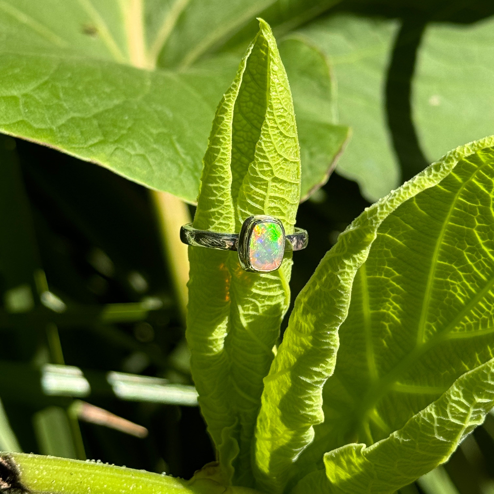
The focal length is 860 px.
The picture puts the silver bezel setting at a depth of 0.133 m.
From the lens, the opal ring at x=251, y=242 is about 0.131 m away.
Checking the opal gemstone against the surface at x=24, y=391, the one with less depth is the opal gemstone.
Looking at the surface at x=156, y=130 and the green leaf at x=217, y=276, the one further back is the surface at x=156, y=130.
